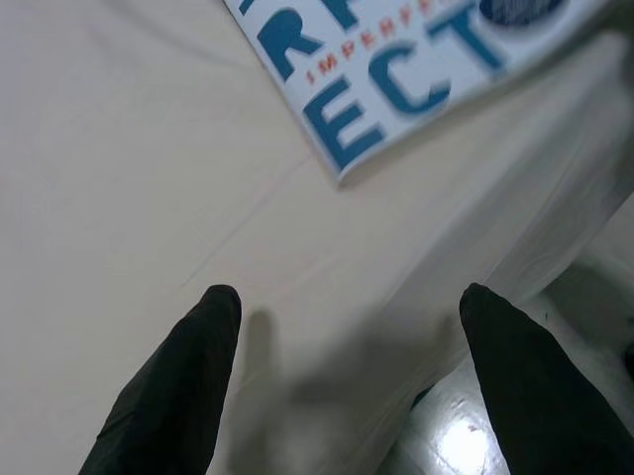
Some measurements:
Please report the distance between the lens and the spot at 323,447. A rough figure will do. 14 centimetres
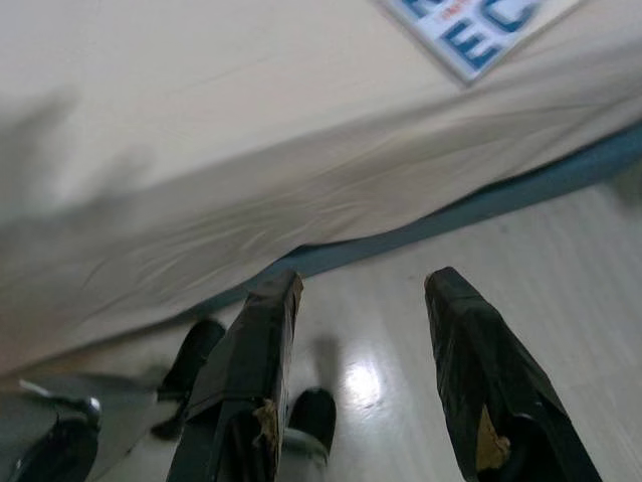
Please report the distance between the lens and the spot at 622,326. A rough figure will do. 67 centimetres
